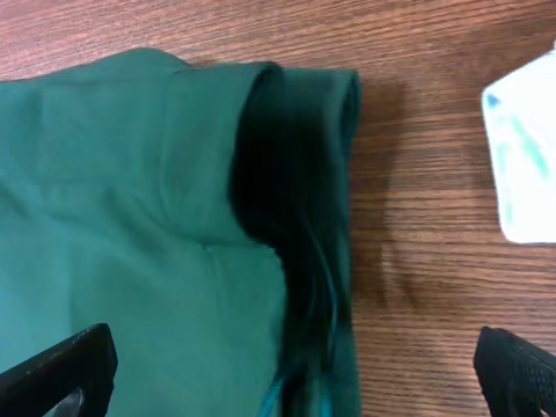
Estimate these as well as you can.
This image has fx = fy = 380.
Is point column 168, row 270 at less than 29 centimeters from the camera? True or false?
true
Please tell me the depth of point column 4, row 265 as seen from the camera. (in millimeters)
224 millimeters
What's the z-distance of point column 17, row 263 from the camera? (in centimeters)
22.0 centimeters
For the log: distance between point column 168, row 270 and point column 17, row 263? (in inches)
4.1 inches
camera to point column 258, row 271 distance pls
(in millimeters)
156 millimeters
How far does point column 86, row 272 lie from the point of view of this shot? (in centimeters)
19.8 centimeters
